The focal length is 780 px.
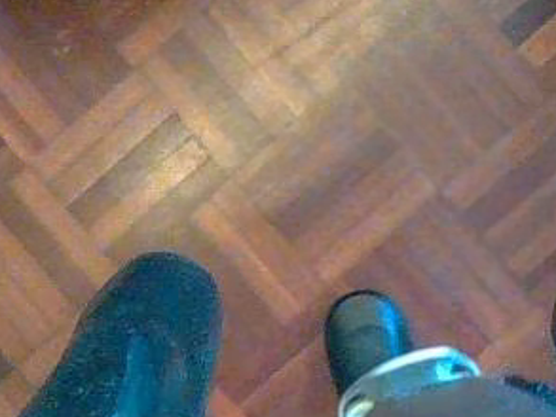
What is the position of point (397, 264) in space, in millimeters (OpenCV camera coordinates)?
(99, 47, 634)

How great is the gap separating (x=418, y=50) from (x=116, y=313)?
0.595 m

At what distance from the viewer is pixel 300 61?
649 mm

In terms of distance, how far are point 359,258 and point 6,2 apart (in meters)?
0.368

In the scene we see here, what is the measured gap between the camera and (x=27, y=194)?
2.182 ft

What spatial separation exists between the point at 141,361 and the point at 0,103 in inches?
25.59

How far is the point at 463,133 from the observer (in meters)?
0.636

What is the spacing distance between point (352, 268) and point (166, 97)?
21.1 centimetres

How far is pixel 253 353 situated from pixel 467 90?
11.15 inches

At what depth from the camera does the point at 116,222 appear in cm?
65.4

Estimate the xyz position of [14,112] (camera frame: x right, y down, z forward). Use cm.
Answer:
(-22.3, -8.0, 67.1)

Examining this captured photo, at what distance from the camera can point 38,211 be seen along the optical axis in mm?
663

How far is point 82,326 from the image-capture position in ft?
0.259

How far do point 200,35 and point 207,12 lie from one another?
0.020m

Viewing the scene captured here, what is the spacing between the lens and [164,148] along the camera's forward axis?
2.149 feet

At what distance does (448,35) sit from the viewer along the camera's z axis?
639 mm

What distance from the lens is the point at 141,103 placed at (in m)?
0.658

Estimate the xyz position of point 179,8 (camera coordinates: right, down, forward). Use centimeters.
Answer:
(-8.2, -16.6, 66.0)
